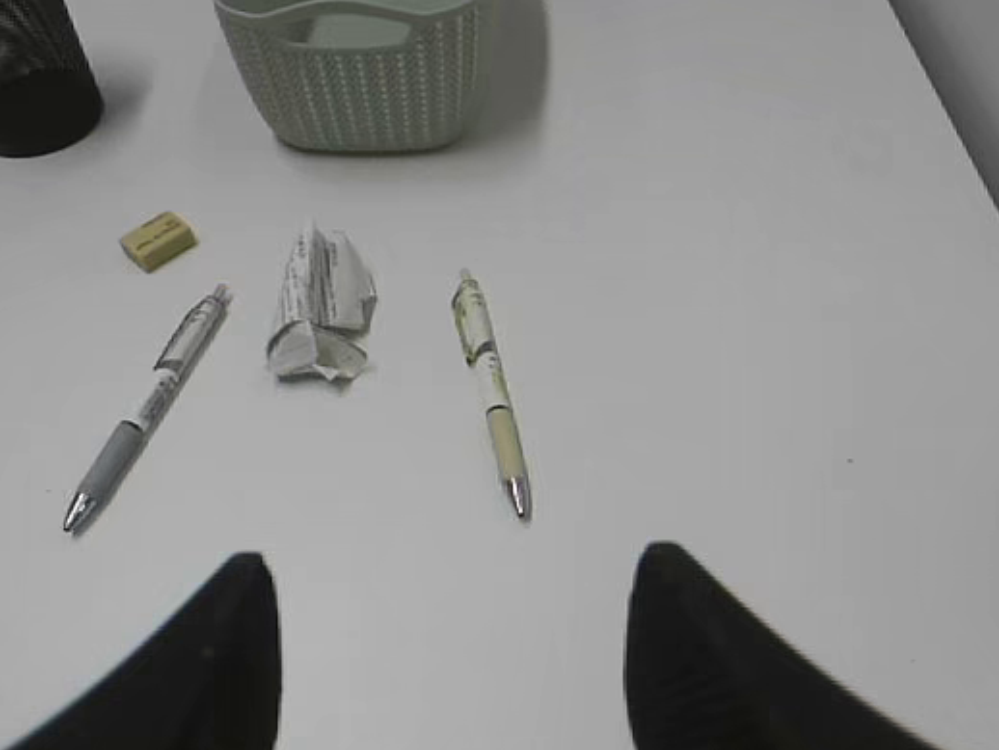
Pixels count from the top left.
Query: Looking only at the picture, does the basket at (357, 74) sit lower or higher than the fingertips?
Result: Higher
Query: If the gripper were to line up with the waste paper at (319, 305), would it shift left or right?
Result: left
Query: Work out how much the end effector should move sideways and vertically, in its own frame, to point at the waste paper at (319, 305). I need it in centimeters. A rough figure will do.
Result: left 6 / down 6
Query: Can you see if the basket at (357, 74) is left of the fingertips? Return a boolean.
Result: True
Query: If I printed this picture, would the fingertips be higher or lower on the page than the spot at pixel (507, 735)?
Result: Higher
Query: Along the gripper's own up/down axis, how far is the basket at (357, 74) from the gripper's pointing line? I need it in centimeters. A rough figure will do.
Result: up 3
